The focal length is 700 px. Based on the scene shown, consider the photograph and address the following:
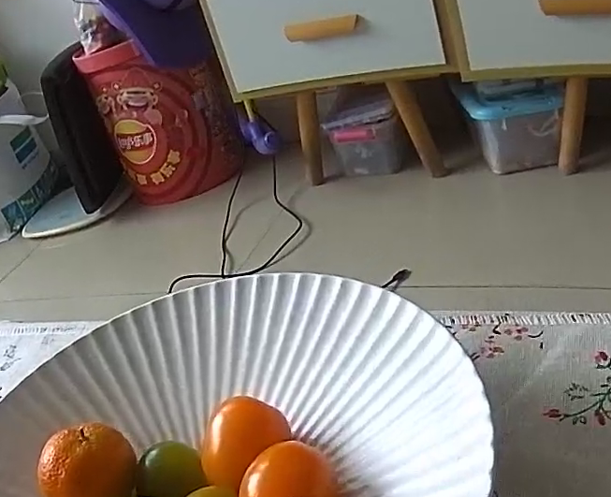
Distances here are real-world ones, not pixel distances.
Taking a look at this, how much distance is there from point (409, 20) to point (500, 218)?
1.060ft

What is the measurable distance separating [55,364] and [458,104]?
95.7 cm

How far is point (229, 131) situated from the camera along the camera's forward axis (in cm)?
135.8

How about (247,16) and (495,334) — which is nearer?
(495,334)

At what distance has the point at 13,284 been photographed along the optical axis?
1.30 meters

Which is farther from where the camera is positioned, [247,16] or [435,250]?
[247,16]

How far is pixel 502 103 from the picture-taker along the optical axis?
1.06m

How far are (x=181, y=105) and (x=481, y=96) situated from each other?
0.55 m

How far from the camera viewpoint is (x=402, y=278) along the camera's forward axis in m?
0.94

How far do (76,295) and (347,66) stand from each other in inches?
23.56

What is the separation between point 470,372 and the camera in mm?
209

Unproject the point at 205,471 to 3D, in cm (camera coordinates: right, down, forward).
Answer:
(-3.5, 7.6, 23.0)

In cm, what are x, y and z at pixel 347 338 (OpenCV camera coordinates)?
(1.6, 3.3, 25.8)

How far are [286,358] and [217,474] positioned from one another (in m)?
0.06

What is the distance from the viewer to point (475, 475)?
0.581 feet

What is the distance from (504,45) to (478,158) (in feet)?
0.82

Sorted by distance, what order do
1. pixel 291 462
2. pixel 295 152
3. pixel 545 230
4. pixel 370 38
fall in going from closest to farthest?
pixel 291 462, pixel 545 230, pixel 370 38, pixel 295 152

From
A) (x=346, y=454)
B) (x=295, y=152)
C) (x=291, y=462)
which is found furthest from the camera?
(x=295, y=152)

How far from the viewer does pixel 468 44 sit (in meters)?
0.98

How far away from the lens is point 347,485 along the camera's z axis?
0.712 ft

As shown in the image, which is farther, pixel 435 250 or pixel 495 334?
pixel 435 250

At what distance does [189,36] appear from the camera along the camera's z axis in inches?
47.62

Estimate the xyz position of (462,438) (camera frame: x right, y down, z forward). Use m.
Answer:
(0.046, 0.054, 0.193)
